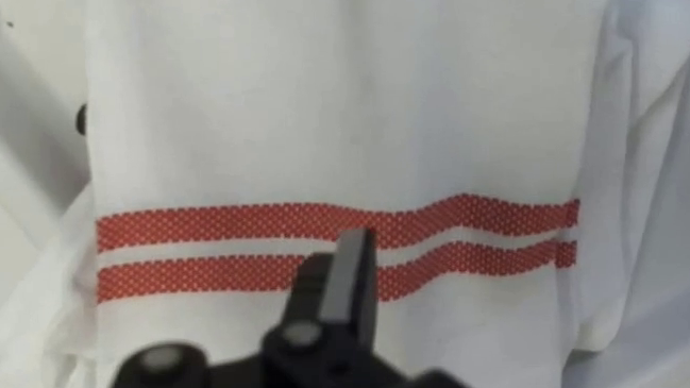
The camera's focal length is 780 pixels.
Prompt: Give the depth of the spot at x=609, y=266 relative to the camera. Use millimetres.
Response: 246 mm

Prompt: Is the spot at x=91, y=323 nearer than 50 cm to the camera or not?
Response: yes

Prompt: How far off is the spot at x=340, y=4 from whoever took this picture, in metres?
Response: 0.194 m

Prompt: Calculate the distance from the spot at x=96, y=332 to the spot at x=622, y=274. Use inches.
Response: 6.4 in

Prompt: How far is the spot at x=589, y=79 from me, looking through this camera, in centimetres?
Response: 18.8 cm

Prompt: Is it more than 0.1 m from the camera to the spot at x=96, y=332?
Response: yes

